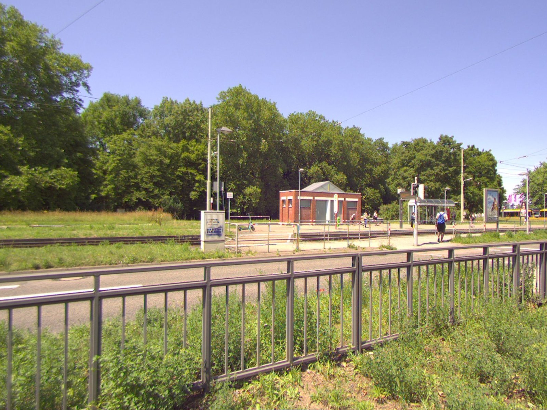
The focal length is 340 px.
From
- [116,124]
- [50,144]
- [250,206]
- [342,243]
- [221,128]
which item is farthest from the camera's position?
[116,124]

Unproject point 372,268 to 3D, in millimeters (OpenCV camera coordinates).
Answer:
(2690, 1646, 8979)

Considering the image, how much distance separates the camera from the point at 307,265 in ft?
31.1

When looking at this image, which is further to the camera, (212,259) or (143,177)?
(143,177)

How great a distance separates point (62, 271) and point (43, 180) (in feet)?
112

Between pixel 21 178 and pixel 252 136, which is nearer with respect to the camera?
pixel 21 178

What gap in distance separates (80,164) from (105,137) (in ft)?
59.4

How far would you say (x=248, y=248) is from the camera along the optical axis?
1207 centimetres

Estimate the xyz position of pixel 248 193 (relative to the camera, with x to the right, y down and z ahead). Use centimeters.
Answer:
(-389, -168, 5381)

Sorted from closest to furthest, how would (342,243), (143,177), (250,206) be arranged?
(342,243) → (143,177) → (250,206)

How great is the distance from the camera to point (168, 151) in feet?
173

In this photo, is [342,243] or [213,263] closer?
[213,263]

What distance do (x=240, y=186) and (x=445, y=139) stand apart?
38334 mm

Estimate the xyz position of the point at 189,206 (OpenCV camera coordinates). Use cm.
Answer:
(-1365, 17, 5588)

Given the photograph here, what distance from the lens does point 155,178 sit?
52.2m

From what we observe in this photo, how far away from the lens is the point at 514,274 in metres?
4.72

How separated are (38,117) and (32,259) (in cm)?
4032

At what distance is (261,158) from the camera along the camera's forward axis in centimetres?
5769

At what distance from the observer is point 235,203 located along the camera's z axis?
2204 inches

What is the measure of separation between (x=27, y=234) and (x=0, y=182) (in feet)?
74.6

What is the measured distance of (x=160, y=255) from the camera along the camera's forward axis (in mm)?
10349

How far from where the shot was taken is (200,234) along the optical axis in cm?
1145

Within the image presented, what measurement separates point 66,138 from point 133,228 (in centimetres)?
3054
